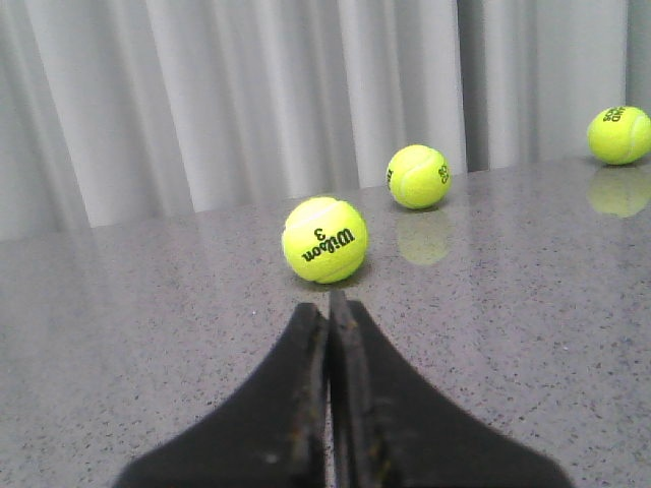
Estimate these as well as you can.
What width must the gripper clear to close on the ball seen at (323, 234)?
6.5 centimetres
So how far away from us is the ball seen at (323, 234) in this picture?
36.8 centimetres
